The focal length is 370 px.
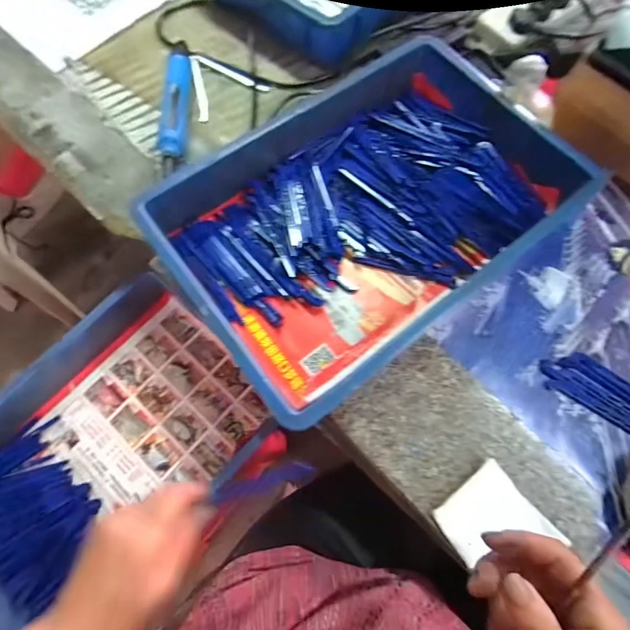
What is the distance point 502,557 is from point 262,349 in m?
0.27

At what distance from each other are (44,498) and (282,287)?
0.44 meters

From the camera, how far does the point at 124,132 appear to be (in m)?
0.51

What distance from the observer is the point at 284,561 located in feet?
1.34

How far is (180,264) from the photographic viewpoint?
35.6 cm

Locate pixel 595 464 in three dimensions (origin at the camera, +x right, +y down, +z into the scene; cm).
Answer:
(28.6, 15.2, 37.5)

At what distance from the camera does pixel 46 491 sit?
49.7cm

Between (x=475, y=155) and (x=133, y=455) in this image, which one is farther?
(x=133, y=455)

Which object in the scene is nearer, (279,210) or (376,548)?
(279,210)

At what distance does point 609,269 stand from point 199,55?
62.8 centimetres

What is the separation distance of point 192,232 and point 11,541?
46.6cm

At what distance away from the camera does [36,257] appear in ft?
3.89

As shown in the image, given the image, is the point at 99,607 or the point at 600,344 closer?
the point at 99,607

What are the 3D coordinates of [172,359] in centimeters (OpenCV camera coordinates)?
(-21.7, 6.8, 56.0)

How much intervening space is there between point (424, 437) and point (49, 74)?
2.328 ft

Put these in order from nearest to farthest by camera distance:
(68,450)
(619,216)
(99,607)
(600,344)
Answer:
(99,607)
(600,344)
(619,216)
(68,450)

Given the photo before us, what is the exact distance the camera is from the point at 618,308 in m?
0.44

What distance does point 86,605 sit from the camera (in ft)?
0.82

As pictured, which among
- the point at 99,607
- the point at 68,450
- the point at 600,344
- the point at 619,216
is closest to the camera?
the point at 99,607

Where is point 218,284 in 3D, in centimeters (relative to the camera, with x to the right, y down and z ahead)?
(-10.9, -3.5, 41.8)

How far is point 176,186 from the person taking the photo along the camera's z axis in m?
0.39

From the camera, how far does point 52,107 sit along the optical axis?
0.52m

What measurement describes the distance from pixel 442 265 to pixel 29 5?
2.553ft
